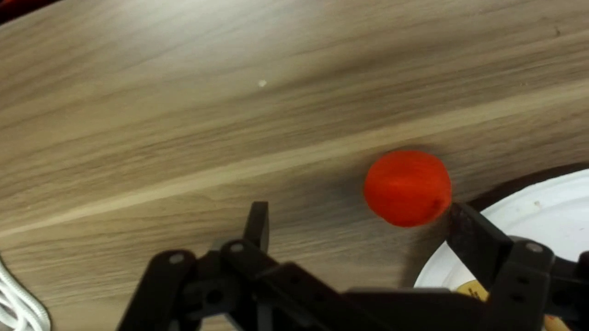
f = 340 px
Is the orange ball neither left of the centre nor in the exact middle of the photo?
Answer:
Yes.
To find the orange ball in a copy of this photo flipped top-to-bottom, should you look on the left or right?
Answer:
Right.
